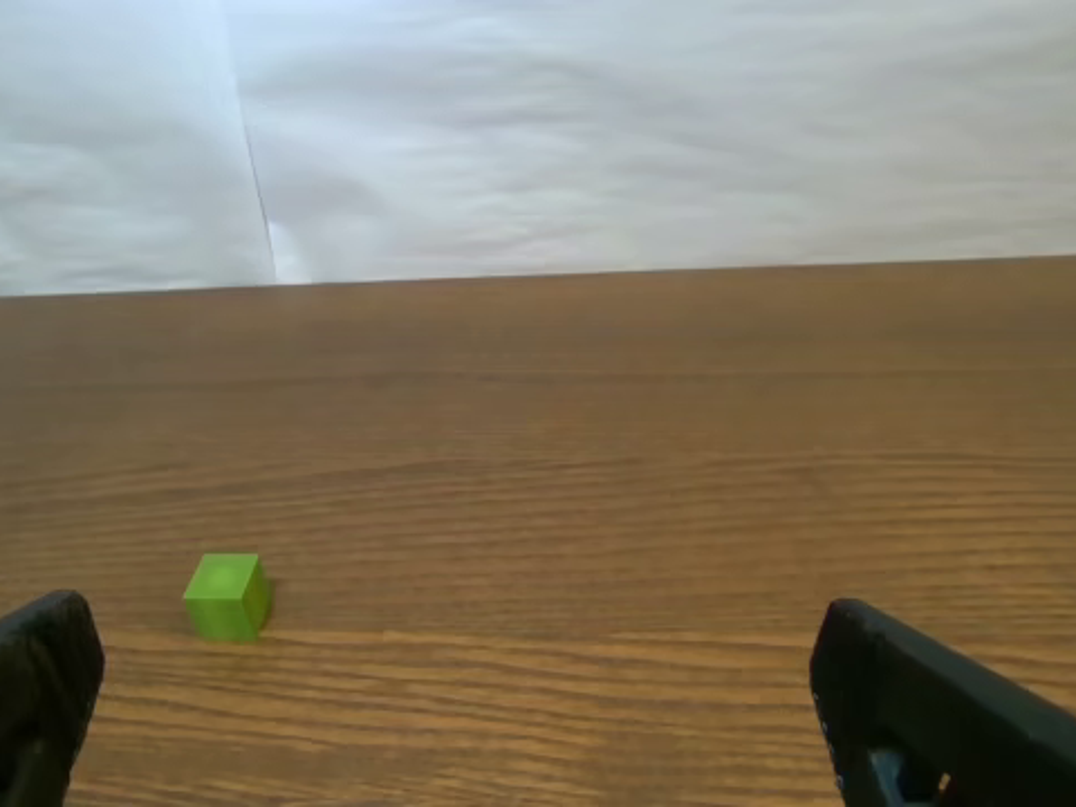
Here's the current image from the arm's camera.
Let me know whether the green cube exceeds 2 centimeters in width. Yep
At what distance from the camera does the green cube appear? 30.9 centimeters
